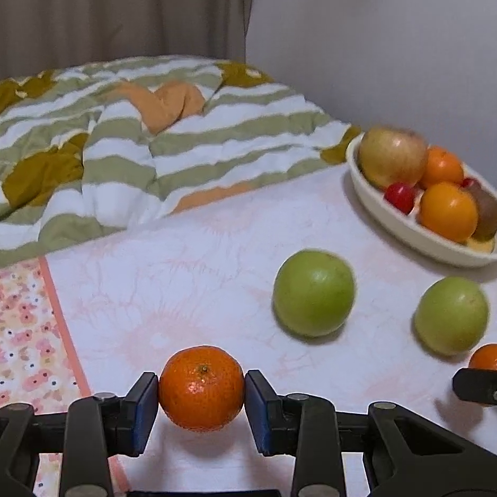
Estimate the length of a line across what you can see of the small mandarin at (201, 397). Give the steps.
True size: about 3.3 cm
Edge pixels: (201, 345), (201, 432)
Size in the image = 432 - 345 = 87 px
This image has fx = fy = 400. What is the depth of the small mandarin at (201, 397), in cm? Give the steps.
Depth = focal length * true size / size in the image = 400 * 3.3 / 87 = 15.2 cm
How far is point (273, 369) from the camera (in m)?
0.230
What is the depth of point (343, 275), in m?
0.227
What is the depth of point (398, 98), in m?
0.846
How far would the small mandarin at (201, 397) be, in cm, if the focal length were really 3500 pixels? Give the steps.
Depth = focal length * true size / size in the image = 3500 * 3.3 / 87 = 132.8 cm
